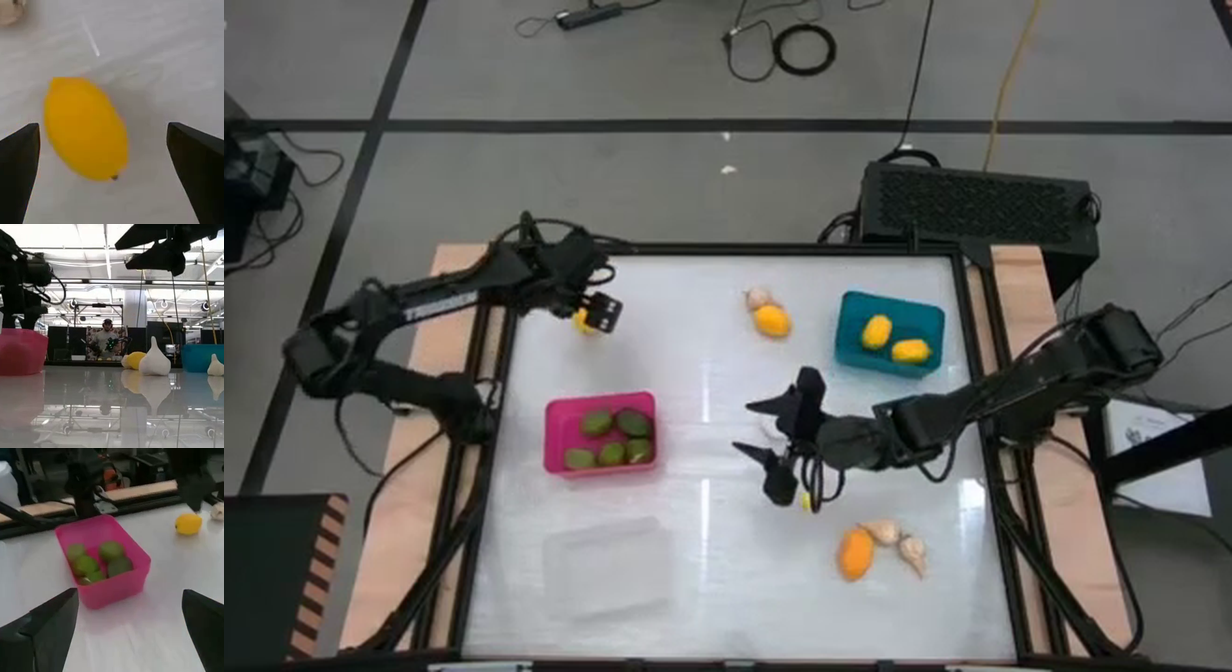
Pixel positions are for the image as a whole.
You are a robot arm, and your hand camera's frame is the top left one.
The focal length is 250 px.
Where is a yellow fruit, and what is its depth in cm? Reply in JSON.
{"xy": [85, 130], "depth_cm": 13.8}
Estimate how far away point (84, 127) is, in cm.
13.8
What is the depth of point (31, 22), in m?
0.187
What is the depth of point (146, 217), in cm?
17.5
